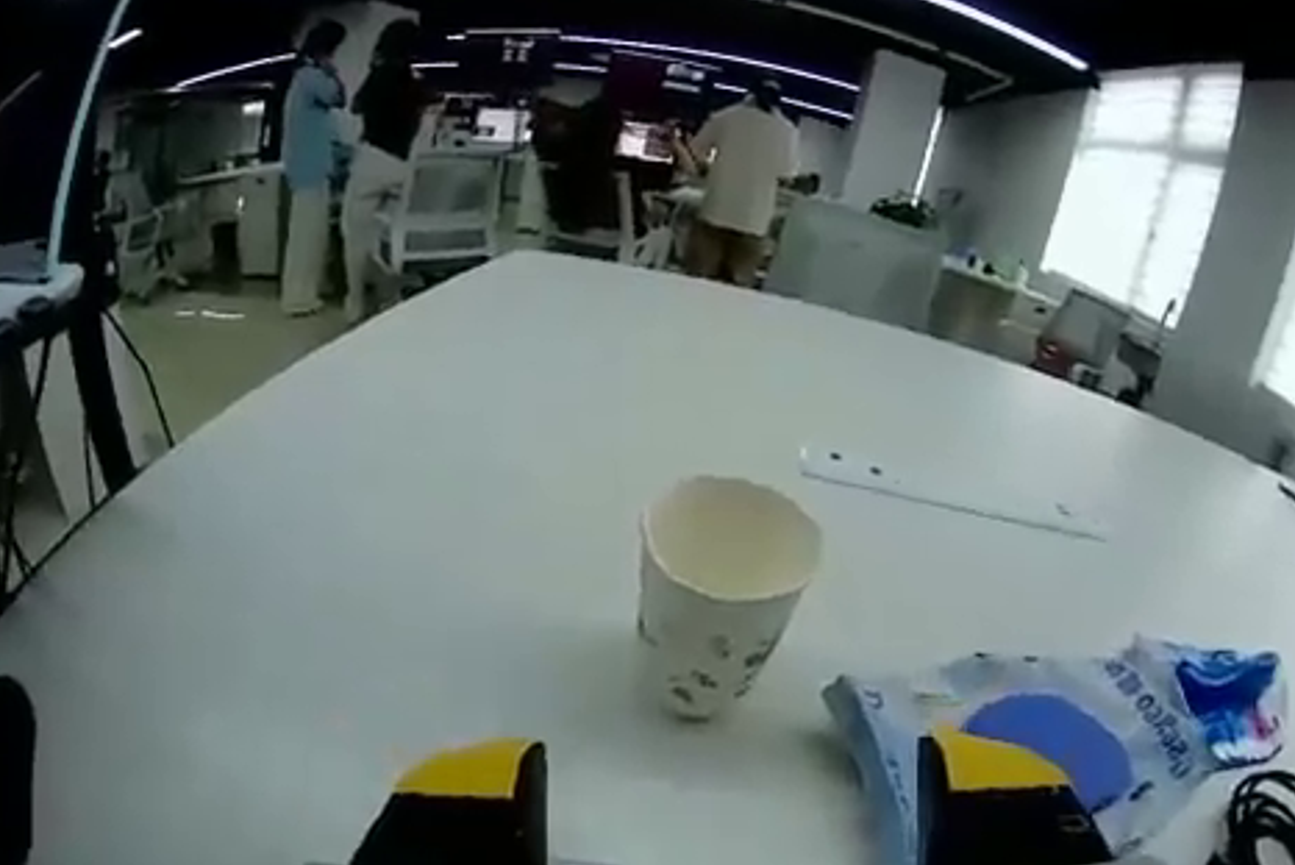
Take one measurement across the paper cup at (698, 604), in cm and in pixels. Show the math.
Actual span ≈ 9.4 cm
Endpoints: (653, 695), (759, 484)
Apparent span = √((759 - 653)² + (695 - 484)²) = 236 px
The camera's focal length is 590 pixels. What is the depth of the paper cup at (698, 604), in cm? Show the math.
Distance from the camera = focal length · actual span / apparent span = 590 · 9.4 / 236 = 23.5 cm
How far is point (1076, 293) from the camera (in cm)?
270.0
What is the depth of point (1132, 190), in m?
2.884
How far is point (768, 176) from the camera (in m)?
2.497
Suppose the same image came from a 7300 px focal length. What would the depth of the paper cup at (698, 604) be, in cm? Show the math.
Distance from the camera = focal length · actual span / apparent span = 7300 · 9.4 / 236 = 290.8 cm
